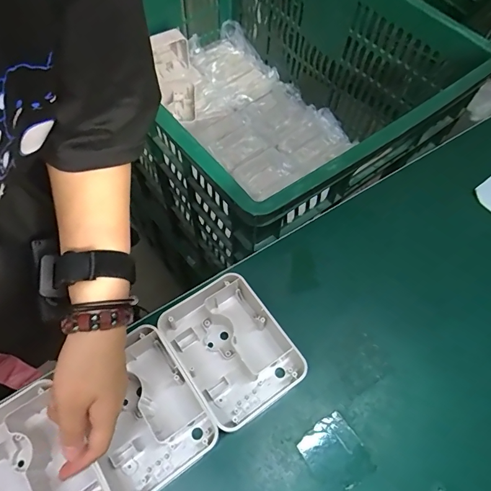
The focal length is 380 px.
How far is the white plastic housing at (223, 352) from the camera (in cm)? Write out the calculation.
Edge pixels: (195, 292), (267, 407)
Real span ≈ 13.4 cm
Span in the image = √((267 - 195)² + (407 - 292)²) = 136 px
Distance = focal length · real span / span in the image = 380 · 13.4 / 136 = 37.4 cm
